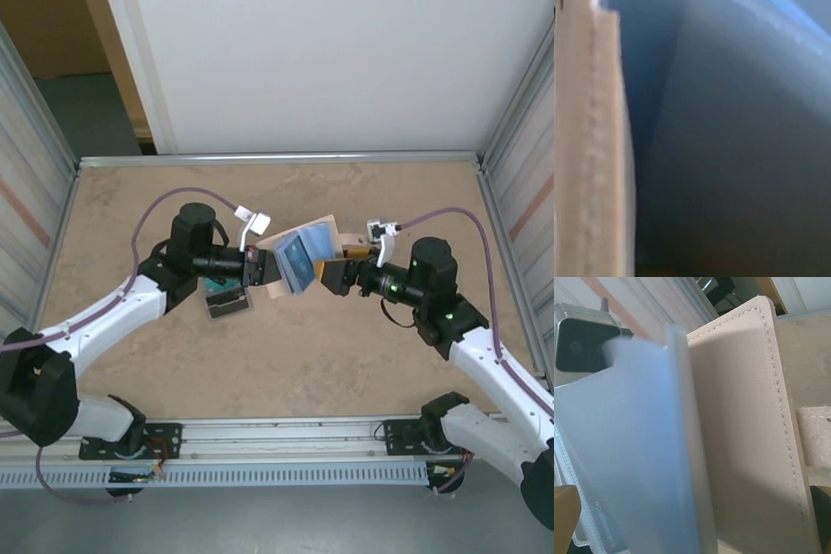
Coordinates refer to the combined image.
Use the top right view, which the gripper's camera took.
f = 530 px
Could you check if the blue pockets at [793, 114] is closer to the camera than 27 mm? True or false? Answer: false
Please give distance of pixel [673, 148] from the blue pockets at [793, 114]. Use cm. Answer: That's roughly 1.8 cm.
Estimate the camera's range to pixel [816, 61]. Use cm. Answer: Around 6.5 cm.
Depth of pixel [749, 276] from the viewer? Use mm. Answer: That's 80 mm.
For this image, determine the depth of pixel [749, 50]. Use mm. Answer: I'd say 65 mm.
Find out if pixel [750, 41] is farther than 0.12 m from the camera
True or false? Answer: false
